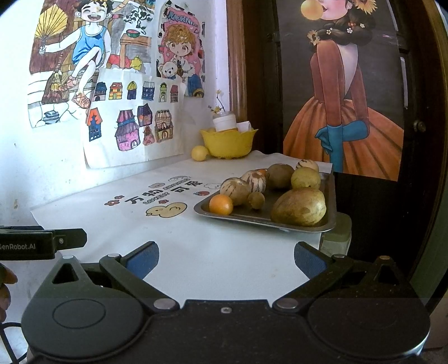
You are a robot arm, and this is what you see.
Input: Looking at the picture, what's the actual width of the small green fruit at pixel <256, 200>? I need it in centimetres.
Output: 2.6
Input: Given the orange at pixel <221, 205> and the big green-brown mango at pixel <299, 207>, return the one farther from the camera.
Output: orange
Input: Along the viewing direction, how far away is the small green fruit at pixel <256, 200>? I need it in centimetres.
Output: 31.9
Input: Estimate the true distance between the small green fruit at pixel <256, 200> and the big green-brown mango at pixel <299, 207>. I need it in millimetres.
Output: 92
